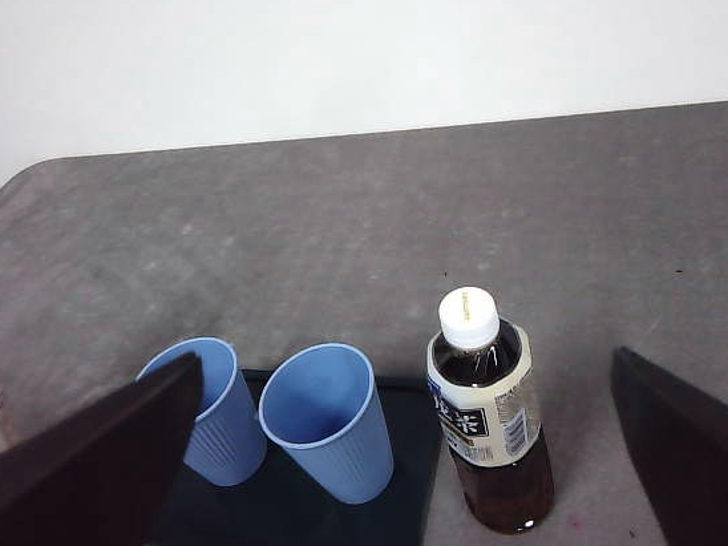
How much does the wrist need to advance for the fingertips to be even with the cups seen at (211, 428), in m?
Roughly 0.249 metres.
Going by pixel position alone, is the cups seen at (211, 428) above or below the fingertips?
Below.
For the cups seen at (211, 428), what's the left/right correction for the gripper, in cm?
Left: 14.1 centimetres.
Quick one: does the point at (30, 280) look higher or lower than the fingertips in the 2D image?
Higher.
